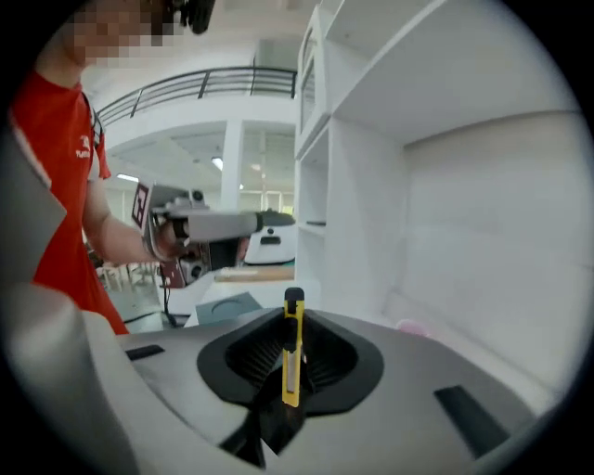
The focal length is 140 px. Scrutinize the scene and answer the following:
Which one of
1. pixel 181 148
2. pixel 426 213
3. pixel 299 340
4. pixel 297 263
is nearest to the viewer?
pixel 299 340

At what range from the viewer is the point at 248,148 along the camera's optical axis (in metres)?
2.453

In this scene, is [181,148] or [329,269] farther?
[181,148]

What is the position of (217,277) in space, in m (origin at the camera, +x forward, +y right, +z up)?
(0.706, -0.453, -0.230)

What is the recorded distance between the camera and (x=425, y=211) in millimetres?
269

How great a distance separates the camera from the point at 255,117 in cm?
149.1

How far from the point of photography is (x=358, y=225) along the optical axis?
288 mm

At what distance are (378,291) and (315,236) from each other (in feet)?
0.968

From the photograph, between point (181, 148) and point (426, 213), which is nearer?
point (426, 213)

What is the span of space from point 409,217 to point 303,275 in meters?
0.425

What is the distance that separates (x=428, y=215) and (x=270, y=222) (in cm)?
95.8

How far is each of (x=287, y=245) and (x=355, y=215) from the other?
2.809 feet

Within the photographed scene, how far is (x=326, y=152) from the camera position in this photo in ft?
1.270

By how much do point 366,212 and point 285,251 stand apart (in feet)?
2.828

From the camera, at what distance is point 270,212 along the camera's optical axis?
42.14 inches

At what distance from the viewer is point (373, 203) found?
0.943ft

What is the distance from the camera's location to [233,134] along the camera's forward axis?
147.8 centimetres

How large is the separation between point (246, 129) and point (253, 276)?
7.319 feet

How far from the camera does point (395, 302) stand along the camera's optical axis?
1.132 feet

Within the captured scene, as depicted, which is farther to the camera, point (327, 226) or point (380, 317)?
point (380, 317)

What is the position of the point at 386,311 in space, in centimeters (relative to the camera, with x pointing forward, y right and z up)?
(36.0, 27.1, -23.0)

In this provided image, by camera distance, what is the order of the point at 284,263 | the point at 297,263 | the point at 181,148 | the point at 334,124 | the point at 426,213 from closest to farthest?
the point at 334,124, the point at 426,213, the point at 297,263, the point at 284,263, the point at 181,148

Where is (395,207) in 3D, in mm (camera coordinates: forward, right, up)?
(304, 242, 73)
